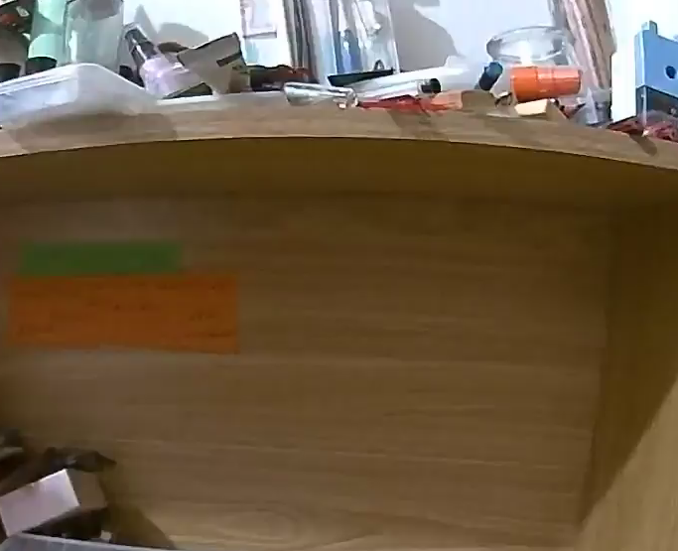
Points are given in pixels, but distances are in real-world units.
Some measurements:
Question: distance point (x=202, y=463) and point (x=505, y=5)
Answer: The segment joining point (x=202, y=463) and point (x=505, y=5) has a length of 19.8 in.

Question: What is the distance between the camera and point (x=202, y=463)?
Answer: Point (x=202, y=463) has a depth from the camera of 19.5 in.

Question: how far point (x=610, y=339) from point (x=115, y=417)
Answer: Measured point to point, point (x=610, y=339) and point (x=115, y=417) are 17.1 in apart.

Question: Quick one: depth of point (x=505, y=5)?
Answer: Point (x=505, y=5) lies at roughly 20.7 in from the camera.

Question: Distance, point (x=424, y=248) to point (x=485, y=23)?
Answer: The real-world distance between point (x=424, y=248) and point (x=485, y=23) is approximately 8.9 in.

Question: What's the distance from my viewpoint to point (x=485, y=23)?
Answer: The depth at point (x=485, y=23) is 20.6 in.

